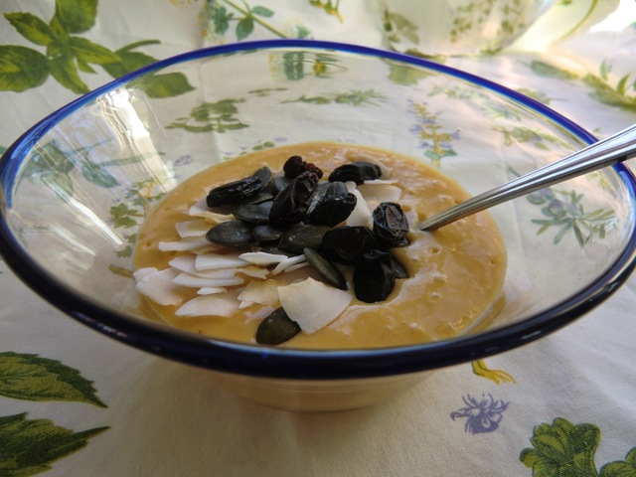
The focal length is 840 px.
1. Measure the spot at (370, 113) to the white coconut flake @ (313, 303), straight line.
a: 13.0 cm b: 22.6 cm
a: 13.0 cm
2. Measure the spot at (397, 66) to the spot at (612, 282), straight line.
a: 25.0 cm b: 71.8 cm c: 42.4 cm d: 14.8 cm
d: 14.8 cm
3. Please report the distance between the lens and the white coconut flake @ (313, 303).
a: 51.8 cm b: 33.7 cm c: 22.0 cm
c: 22.0 cm
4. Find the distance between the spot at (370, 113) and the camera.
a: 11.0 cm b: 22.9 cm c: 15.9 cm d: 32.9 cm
d: 32.9 cm
